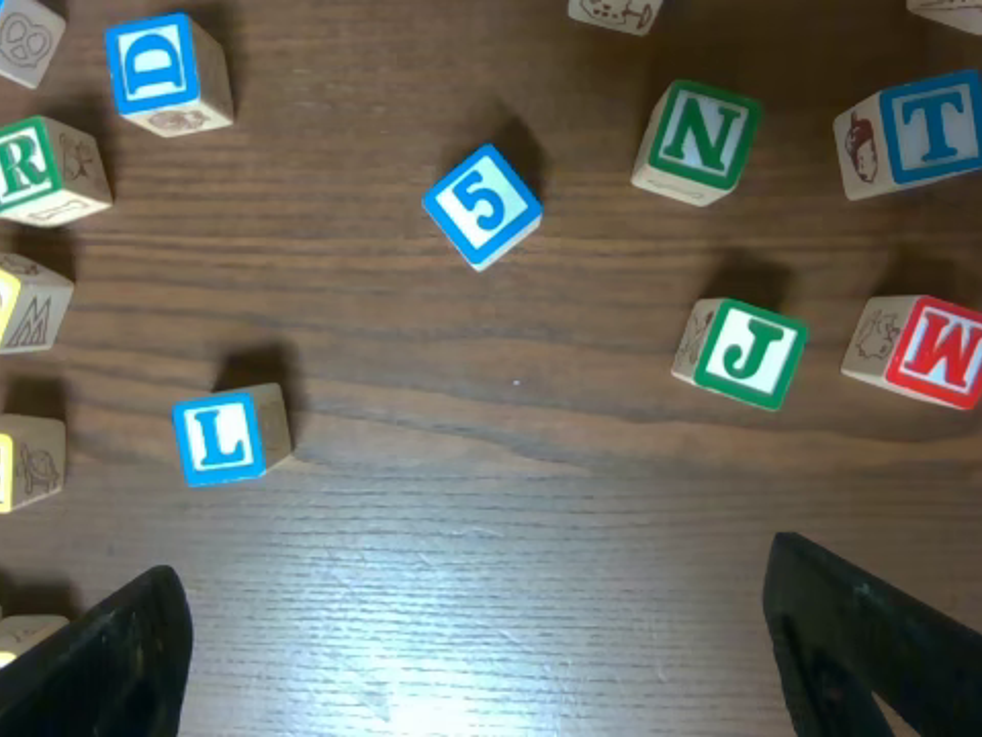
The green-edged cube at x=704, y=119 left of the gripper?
Nope.
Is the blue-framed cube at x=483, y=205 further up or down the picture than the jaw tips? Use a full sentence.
The blue-framed cube at x=483, y=205 is further up in the picture.
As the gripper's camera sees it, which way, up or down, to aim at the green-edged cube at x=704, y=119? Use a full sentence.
In this camera frame, the fingers aim at the green-edged cube at x=704, y=119 once they move up.
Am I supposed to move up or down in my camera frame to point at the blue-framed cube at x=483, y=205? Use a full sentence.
For the jaws to point directly at the blue-framed cube at x=483, y=205, the camera frame direction is up.
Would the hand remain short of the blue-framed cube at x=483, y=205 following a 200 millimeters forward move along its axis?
Nope.
